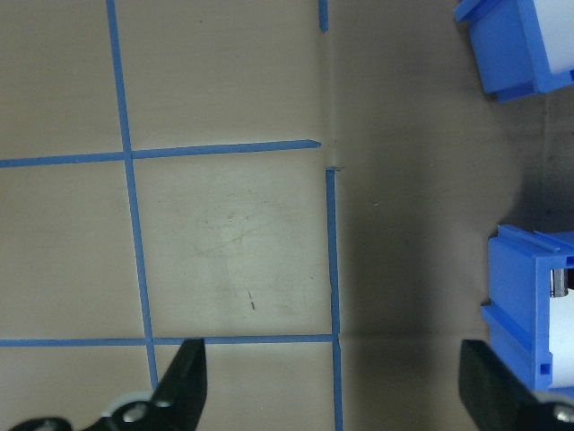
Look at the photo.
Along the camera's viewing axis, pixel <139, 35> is 478 millimeters out.
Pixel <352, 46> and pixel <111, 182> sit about 328 millimeters from each other.
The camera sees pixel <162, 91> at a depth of 486 millimeters.
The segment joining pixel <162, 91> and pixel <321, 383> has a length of 409 millimeters.
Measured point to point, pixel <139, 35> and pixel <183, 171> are 163 millimeters apart.
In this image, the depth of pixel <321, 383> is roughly 529 millimeters.
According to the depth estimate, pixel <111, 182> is 509 millimeters from the camera.
